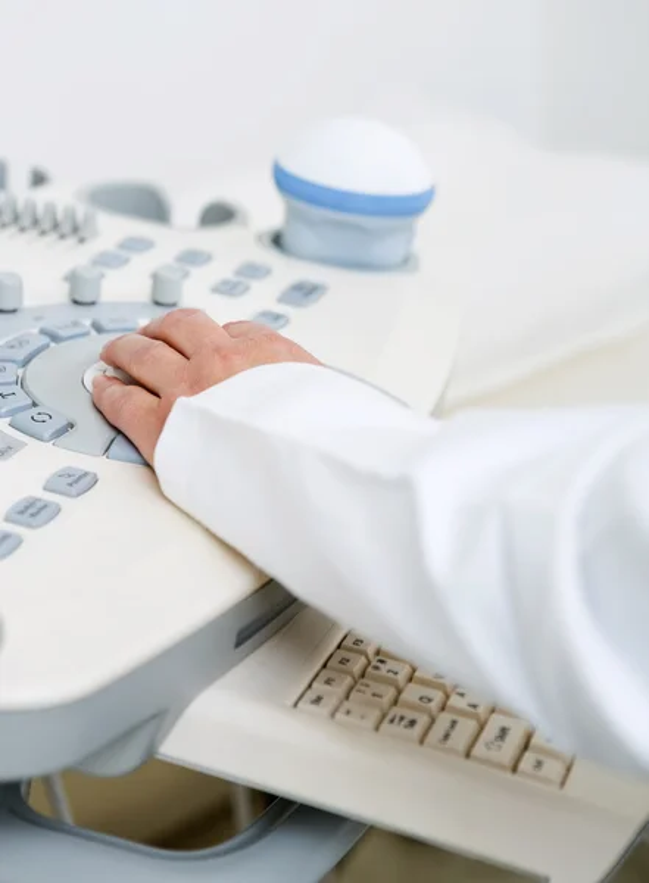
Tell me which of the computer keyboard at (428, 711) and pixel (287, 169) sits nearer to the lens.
The computer keyboard at (428, 711)
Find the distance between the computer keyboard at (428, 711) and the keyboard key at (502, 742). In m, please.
0.034 m
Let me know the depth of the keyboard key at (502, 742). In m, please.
0.771 m
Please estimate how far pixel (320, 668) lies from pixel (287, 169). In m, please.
0.404 m
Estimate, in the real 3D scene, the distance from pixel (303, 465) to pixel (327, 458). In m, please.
0.011 m
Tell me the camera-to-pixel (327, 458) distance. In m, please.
0.786 m
